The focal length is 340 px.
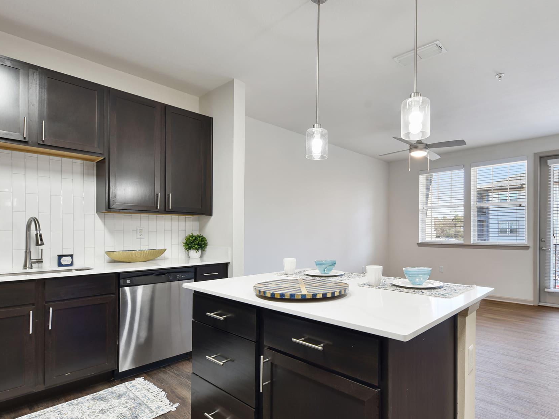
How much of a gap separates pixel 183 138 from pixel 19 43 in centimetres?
131

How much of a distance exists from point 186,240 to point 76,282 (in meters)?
1.10

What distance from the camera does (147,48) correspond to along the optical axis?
9.86 feet

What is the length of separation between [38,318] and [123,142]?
1.51 meters

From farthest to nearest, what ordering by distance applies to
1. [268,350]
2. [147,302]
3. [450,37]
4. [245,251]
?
[245,251]
[147,302]
[450,37]
[268,350]

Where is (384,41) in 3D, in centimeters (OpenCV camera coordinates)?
(83, -129, 260)

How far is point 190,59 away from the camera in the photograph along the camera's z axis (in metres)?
3.13

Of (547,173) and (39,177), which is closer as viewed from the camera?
(39,177)

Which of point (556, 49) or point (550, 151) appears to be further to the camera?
point (550, 151)

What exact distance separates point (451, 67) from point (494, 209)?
344 centimetres

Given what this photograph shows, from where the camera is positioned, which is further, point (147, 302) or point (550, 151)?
point (550, 151)

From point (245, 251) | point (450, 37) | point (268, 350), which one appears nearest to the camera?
point (268, 350)

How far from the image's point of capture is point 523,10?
6.89 feet

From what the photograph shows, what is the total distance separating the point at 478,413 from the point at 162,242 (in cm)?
315

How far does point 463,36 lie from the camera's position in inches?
96.3

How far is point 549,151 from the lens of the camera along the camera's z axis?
4.68 meters

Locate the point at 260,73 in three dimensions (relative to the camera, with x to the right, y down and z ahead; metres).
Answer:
(-0.15, -1.27, 3.32)

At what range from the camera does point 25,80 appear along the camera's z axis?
2.75 m

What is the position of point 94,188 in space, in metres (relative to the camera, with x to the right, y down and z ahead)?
(-1.62, -0.17, 3.30)

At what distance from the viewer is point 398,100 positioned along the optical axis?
3.68 metres

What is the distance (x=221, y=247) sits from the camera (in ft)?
11.5

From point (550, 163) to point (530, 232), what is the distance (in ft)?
3.60

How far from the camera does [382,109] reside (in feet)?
13.0
